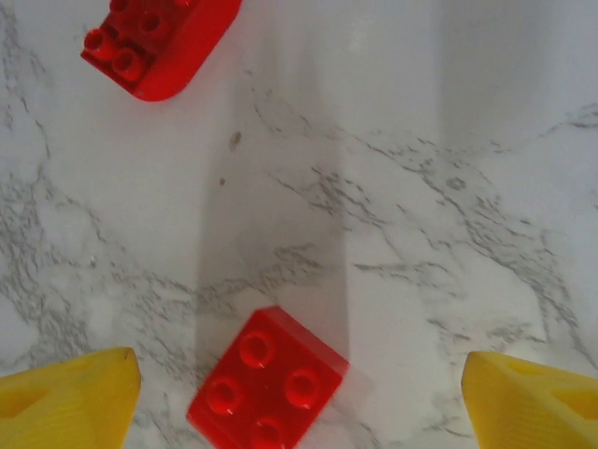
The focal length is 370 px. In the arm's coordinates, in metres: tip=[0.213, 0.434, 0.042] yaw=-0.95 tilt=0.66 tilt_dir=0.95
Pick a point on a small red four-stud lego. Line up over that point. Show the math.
Small red four-stud lego: pixel (266, 385)
Spot straight below the gripper: (306, 365)
Gap right in the image ≈ -0.011 m
Gap up in the image ≈ -0.007 m
Image right, in the arm's axes = (cos(yaw), sin(yaw)) = (cos(-0.95), sin(-0.95)) = (0.582, -0.813)
Image up, in the arm's axes = (-sin(yaw), cos(yaw)) = (0.813, 0.582)
Move = gap right · image right + gap up · image up = -0.011 · (0.582, -0.813) + (-0.007) · (0.813, 0.582) = (-0.012, 0.005) m
Target = tip + move = (0.213, 0.434) + (-0.012, 0.005) = (0.201, 0.439) m
Distance to move = √((-0.012)² + 0.005²) = 0.013 m
Lined up before moving (within 0.02 m)? 0.013 < 0.02, so yes
